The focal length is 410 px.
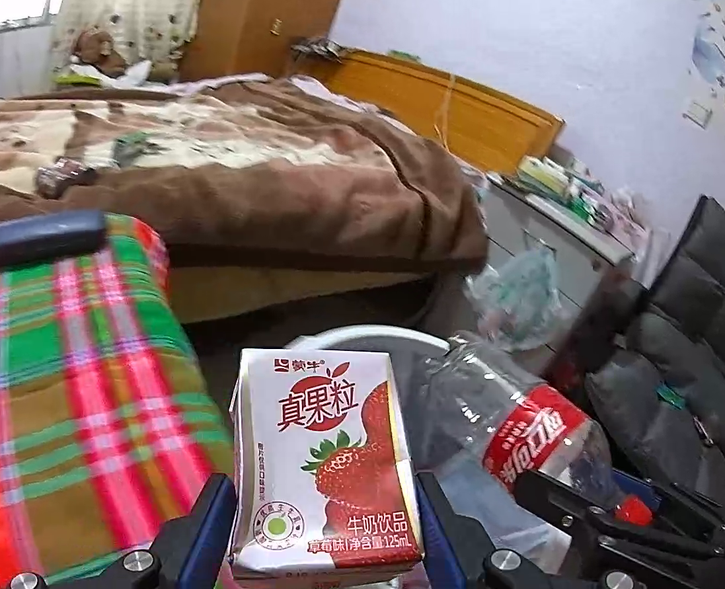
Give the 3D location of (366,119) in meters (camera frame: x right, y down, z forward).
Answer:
(0.023, -0.570, 1.232)

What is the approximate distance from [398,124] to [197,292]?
107.7cm

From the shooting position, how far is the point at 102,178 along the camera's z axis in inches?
23.80

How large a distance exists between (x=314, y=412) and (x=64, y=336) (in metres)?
0.223

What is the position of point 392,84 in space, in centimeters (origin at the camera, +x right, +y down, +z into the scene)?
(14.6, -92.8, 161.8)

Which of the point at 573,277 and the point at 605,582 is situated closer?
the point at 605,582

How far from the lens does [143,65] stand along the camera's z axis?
6.262ft

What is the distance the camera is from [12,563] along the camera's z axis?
10.2 centimetres

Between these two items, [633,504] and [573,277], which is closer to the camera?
[633,504]

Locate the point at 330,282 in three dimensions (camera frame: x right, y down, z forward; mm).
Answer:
(-68, -25, 861)

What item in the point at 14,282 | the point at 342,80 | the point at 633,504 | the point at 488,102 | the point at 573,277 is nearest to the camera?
the point at 633,504

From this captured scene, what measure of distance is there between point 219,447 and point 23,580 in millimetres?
163

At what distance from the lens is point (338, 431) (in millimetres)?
107

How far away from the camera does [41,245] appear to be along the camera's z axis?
0.282 m

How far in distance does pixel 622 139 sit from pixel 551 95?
0.982 feet

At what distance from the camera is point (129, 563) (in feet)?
0.193

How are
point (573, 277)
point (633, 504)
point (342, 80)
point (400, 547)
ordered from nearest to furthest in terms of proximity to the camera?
point (400, 547) → point (633, 504) → point (573, 277) → point (342, 80)

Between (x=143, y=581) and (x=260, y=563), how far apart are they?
32 millimetres

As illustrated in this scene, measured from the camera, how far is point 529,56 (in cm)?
125.5

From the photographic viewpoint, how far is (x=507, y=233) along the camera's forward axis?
0.996 m

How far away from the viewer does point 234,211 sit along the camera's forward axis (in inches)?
25.23

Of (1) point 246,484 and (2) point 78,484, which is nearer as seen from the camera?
(1) point 246,484
